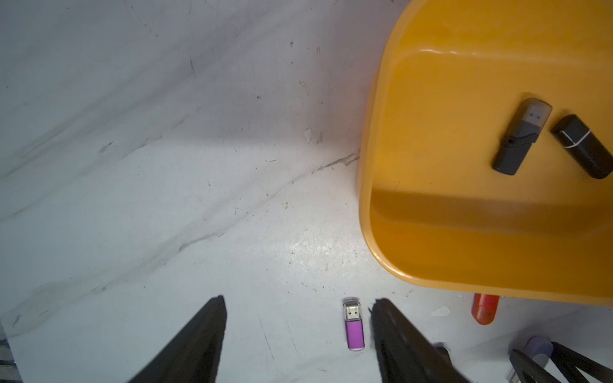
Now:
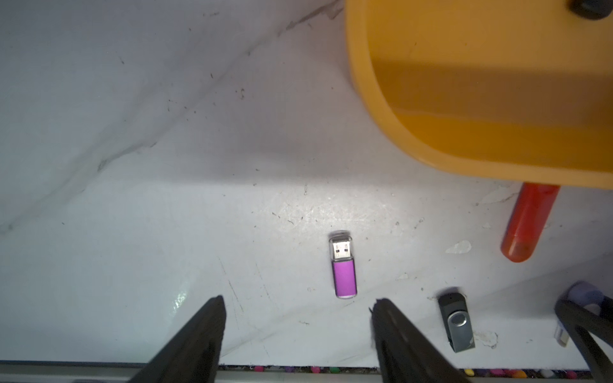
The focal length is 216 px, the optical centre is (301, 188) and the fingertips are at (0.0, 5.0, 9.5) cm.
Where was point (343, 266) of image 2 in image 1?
[353, 325]
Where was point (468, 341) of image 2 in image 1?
out of view
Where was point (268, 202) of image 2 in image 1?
[299, 275]
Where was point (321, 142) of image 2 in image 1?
[338, 236]
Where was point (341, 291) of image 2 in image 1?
[352, 345]
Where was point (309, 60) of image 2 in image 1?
[331, 187]
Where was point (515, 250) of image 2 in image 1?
[481, 315]
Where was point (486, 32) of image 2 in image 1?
[443, 177]
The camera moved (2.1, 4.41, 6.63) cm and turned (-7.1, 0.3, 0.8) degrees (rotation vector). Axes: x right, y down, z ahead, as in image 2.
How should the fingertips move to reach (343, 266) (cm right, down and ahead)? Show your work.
In image 1: (353, 325)
Lens distortion: small, but non-square pixels can throw off triangulation
Depth by eye ~ 16.0 cm
Right of the camera ~ 3.1 cm
Down from the camera ~ 5.4 cm
From the fingertips = (right, down, depth) - fingertips = (3.1, 5.4, 16.0) - (0.0, 5.0, 9.5) = (3.1, 0.4, 6.5) cm
Between the fingers? no
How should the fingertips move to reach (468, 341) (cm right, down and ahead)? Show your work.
In image 1: out of view, so can't triangulate
Depth by eye ~ 17.6 cm
Right of the camera ~ 13.7 cm
Down from the camera ~ 11.7 cm
From the fingertips = (right, down, depth) - fingertips = (13.7, 11.7, 17.6) - (0.0, 5.0, 9.5) = (13.7, 6.7, 8.1) cm
Between the fingers? no
